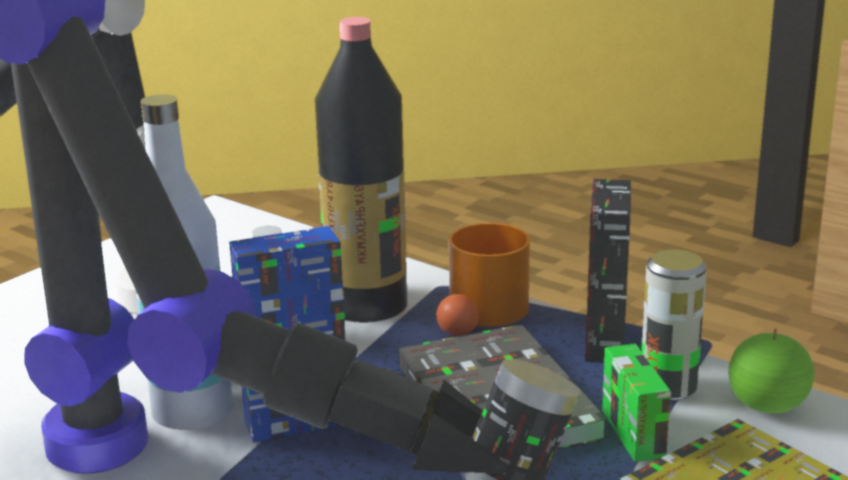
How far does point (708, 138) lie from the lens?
3.665 m

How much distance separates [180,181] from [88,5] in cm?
18.0

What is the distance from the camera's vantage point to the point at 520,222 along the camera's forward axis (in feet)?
10.914

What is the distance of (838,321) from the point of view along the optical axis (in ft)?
9.205

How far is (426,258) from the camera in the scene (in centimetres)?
313.9

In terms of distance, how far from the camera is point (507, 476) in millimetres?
951

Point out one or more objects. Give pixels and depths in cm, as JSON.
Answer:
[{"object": "can", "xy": [674, 318], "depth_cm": 116.9}]

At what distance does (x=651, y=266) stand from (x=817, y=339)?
1695 mm

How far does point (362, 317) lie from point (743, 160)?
2548 mm

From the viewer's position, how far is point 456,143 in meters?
3.572

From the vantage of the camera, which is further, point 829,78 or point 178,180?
point 829,78

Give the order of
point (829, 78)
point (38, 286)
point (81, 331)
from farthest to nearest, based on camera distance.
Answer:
point (829, 78), point (38, 286), point (81, 331)

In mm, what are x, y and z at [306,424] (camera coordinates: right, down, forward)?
(-105, 165, 1167)

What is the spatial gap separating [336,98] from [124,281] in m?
0.317

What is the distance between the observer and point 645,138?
3640 mm

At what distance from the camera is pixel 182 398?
1168 mm

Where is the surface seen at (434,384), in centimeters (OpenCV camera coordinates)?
(1.0, 13.3, 120.3)

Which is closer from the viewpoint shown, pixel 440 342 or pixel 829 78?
pixel 440 342
